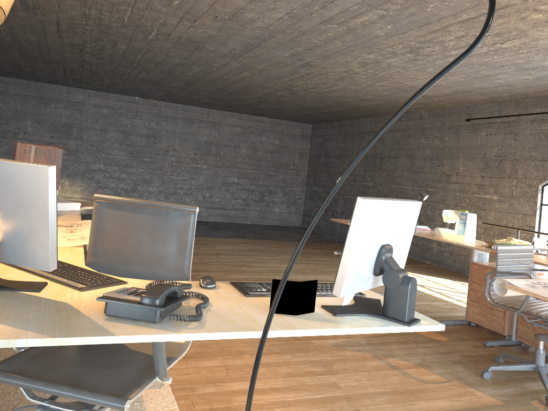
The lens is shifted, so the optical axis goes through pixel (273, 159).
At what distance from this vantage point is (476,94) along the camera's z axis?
6362mm

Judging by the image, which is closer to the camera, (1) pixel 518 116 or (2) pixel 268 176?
(1) pixel 518 116

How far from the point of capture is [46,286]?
149cm

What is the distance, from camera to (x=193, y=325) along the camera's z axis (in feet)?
4.18

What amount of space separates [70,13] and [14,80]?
575 centimetres

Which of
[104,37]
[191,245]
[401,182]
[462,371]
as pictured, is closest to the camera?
[191,245]

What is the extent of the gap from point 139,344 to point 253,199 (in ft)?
31.6

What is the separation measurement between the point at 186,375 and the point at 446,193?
5.80m

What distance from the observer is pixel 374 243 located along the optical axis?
1522mm

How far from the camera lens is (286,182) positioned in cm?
1172

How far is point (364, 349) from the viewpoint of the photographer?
335 cm

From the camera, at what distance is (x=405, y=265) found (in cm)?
720

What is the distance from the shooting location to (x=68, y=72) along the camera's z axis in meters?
8.02

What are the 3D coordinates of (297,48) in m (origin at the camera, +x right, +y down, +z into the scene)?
(0.25, -1.18, 5.00)

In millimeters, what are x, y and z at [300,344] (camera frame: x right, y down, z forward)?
(186, 1295, 3310)

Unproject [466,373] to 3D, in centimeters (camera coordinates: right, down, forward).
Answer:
(126, 140, 309)

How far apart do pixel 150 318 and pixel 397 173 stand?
7785mm

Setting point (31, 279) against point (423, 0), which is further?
point (423, 0)

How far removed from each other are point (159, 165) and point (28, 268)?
9.03 metres

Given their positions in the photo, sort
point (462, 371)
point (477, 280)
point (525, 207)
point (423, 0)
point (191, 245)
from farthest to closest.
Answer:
1. point (525, 207)
2. point (477, 280)
3. point (423, 0)
4. point (462, 371)
5. point (191, 245)

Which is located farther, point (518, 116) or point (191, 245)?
point (518, 116)

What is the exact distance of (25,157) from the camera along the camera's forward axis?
23.2 ft

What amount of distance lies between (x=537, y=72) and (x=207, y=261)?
4.29 metres
